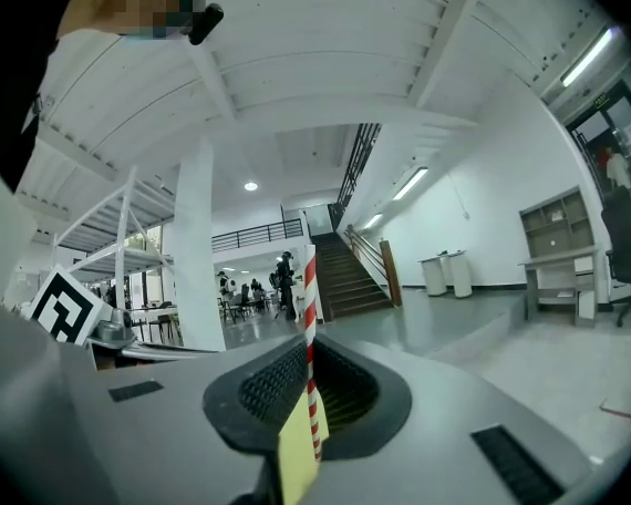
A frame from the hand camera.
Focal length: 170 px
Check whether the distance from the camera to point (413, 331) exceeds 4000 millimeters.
Nope.

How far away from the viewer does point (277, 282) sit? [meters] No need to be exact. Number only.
3.94

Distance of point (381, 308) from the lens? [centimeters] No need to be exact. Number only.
309

